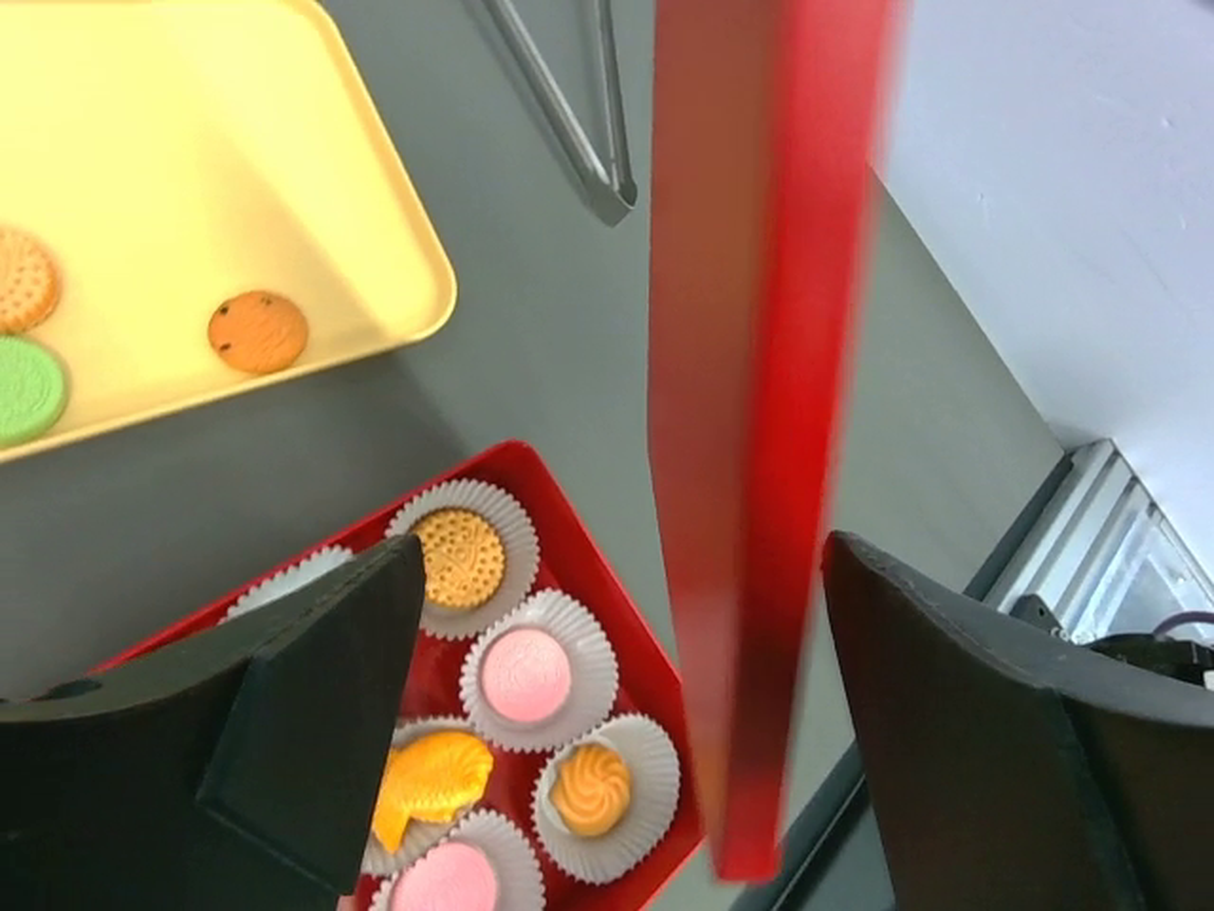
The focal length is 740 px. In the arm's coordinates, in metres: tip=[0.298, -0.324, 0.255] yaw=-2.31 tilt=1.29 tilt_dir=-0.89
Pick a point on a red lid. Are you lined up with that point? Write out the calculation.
Red lid: at (769, 84)
Where the gripper would land if it went straight down: (621, 552)
Gap right in the picture ≈ -0.019 m (as if seen from straight overhead; perspective puts the point's pixel right of the landing spot)
Gap up in the picture ≈ 0.037 m
Picture right, in the arm's axes = (cos(yaw), sin(yaw)) = (cos(-2.31), sin(-2.31)) = (-0.674, -0.739)
Picture up, in the arm's axes = (-sin(yaw), cos(yaw)) = (0.739, -0.674)
Move = gap right * picture right + gap up * picture up = -0.019 * (-0.674, -0.739) + 0.037 * (0.739, -0.674) = (0.040, -0.011) m
Goal = tip + move = (0.298, -0.324) + (0.040, -0.011) = (0.338, -0.335) m
Length of the move = sqrt(0.040^2 + (-0.011)^2) = 0.041 m
Lined up (within 0.02 m)? 0.041 >= 0.02, so no
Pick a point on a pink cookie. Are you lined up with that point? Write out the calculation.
Pink cookie: at (524, 669)
Where the gripper would land if it went straight down: (621, 552)
Gap right in the picture ≈ 0.057 m (as if seen from straight overhead; perspective puts the point's pixel left of the landing spot)
Gap up in the picture ≈ 0.001 m
Picture right, in the arm's axes = (cos(yaw), sin(yaw)) = (cos(-2.31), sin(-2.31)) = (-0.674, -0.739)
Picture up, in the arm's axes = (-sin(yaw), cos(yaw)) = (0.739, -0.674)
Move = gap right * picture right + gap up * picture up = 0.057 * (-0.674, -0.739) + 0.001 * (0.739, -0.674) = (-0.038, -0.043) m
Goal = tip + move = (0.298, -0.324) + (-0.038, -0.043) = (0.260, -0.367) m
Length of the move = sqrt((-0.038)^2 + (-0.043)^2) = 0.057 m
Lined up (within 0.02 m)? 0.057 >= 0.02, so no
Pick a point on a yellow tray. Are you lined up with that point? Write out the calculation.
Yellow tray: at (200, 156)
Where the gripper would land if it went straight down: (621, 552)
Gap right in the picture ≈ -0.128 m
Gap up in the picture ≈ 0.238 m
Picture right, in the arm's axes = (cos(yaw), sin(yaw)) = (cos(-2.31), sin(-2.31)) = (-0.674, -0.739)
Picture up, in the arm's axes = (-sin(yaw), cos(yaw)) = (0.739, -0.674)
Move = gap right * picture right + gap up * picture up = -0.128 * (-0.674, -0.739) + 0.238 * (0.739, -0.674) = (0.262, -0.066) m
Goal = tip + move = (0.298, -0.324) + (0.262, -0.066) = (0.560, -0.390) m
Length of the move = sqrt(0.262^2 + (-0.066)^2) = 0.270 m
Lined up (within 0.02 m)? 0.270 >= 0.02, so no
